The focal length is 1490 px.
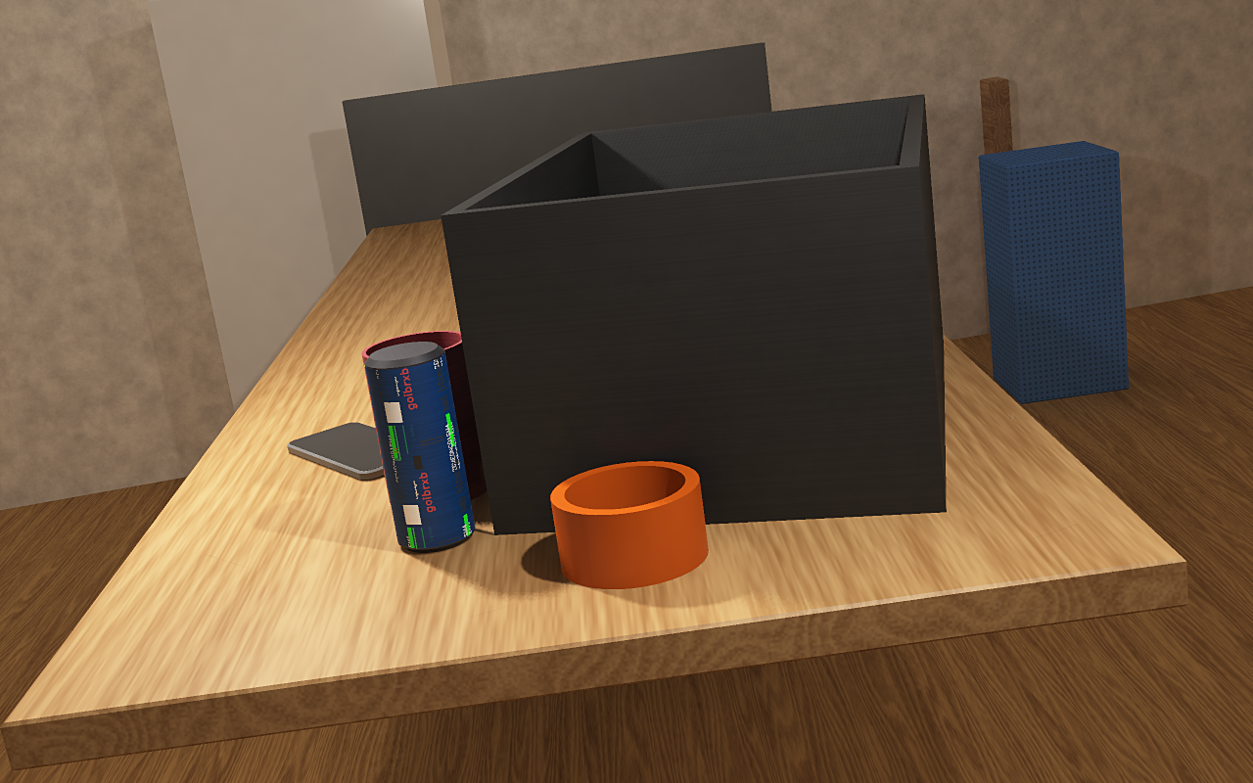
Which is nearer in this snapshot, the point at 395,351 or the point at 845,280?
the point at 845,280

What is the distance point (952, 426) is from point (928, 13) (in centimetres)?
316.0

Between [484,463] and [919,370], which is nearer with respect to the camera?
[919,370]

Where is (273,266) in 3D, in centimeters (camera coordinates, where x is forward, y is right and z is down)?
(287.3, -68.1, -24.1)

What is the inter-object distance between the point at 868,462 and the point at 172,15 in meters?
2.181

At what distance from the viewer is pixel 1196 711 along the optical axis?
85.40 inches

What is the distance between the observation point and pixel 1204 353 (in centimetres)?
382.6

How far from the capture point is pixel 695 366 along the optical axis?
37.22 inches

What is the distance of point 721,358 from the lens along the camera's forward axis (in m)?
0.940

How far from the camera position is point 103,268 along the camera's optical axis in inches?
149.81

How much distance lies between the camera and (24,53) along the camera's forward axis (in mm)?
3647

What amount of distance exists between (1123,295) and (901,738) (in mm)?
1736

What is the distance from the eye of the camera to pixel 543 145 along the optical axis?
2427 mm

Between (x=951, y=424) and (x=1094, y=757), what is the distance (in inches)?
46.22

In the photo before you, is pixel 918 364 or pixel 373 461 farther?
pixel 373 461

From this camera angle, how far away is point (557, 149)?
1.224 metres

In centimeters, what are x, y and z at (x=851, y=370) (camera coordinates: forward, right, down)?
(92.6, 14.0, -1.3)
